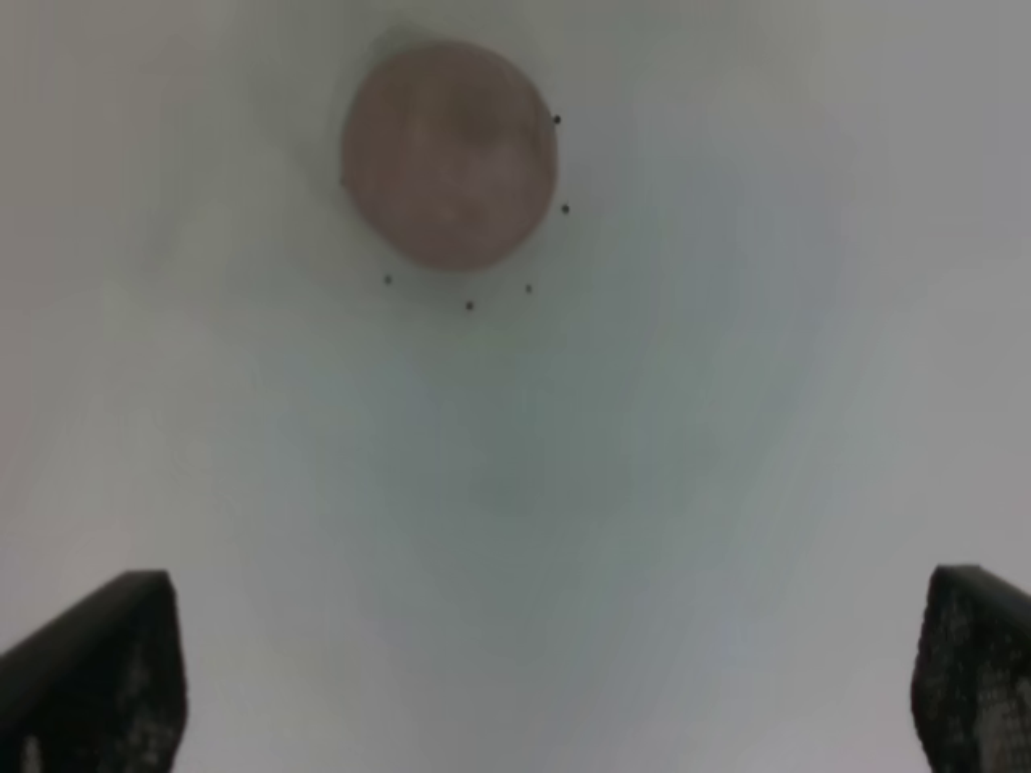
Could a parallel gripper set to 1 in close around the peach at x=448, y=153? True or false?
false
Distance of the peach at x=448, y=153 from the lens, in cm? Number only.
28.5
